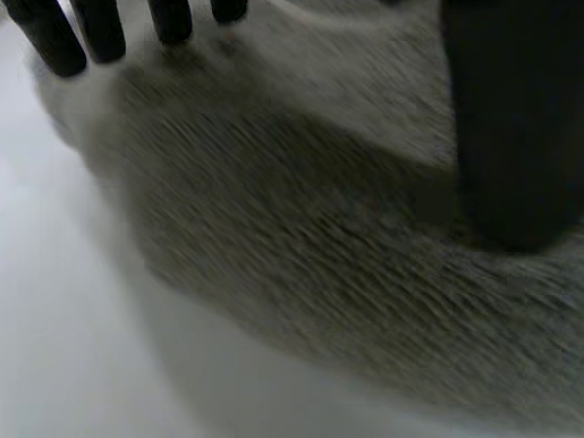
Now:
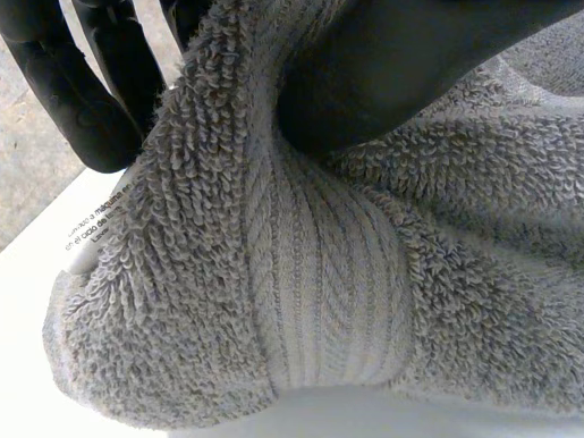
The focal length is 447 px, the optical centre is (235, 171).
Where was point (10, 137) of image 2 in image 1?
out of view
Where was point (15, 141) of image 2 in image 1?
out of view
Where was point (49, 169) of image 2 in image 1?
out of view
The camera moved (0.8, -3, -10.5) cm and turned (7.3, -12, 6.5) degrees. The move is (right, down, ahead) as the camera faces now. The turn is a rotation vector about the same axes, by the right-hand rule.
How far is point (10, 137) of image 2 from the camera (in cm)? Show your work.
Same point in image 1: out of view, so can't triangulate
Depth by eye ≈ 64.9 cm
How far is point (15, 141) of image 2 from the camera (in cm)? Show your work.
Same point in image 1: out of view, so can't triangulate
Depth by eye ≈ 65.2 cm
